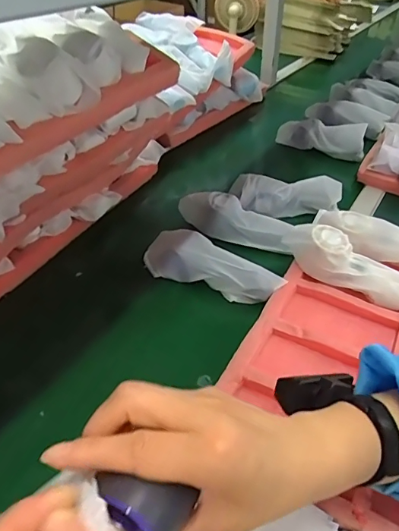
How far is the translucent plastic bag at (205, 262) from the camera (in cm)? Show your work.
Edges: (149, 245), (280, 287)
Actual span ≈ 18.9 cm
Span in pixels = √((280 - 149)² + (287 - 245)²) = 138 px
Focal length ≈ 450 px
Depth = focal length · actual span / span in pixels = 450 · 18.9 / 138 = 61.6 cm
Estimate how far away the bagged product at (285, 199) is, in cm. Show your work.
Edges: (228, 191), (342, 195)
Actual span ≈ 19.1 cm
Span in pixels = √((342 - 228)² + (195 - 191)²) = 114 px
Depth = focal length · actual span / span in pixels = 450 · 19.1 / 114 = 75.4 cm
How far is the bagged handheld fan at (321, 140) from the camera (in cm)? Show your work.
Edges: (276, 135), (364, 143)
Actual span ≈ 19.1 cm
Span in pixels = √((364 - 276)² + (143 - 135)²) = 88 px
Depth = focal length · actual span / span in pixels = 450 · 19.1 / 88 = 97.7 cm
